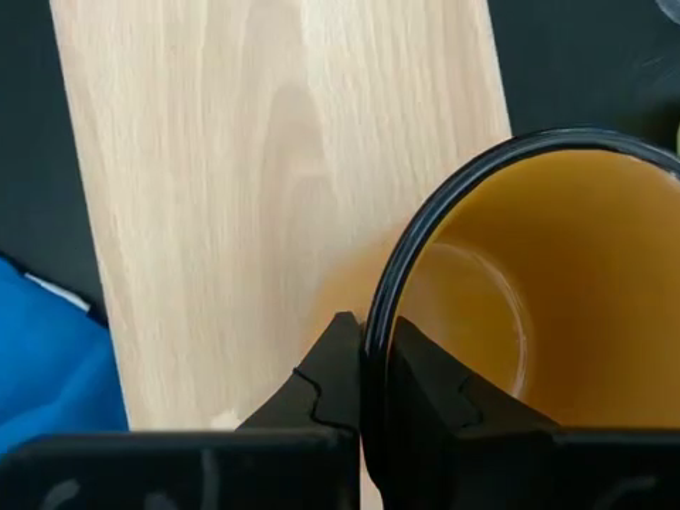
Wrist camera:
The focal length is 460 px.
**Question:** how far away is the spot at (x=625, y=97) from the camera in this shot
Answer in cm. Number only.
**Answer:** 29.0

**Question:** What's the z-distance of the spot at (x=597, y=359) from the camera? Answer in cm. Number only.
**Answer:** 15.1

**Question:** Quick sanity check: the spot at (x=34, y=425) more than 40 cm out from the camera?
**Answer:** nope

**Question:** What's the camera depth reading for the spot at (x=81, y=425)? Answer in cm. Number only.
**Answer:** 20.4

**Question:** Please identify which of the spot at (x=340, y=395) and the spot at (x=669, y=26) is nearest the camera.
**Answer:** spot at (x=340, y=395)

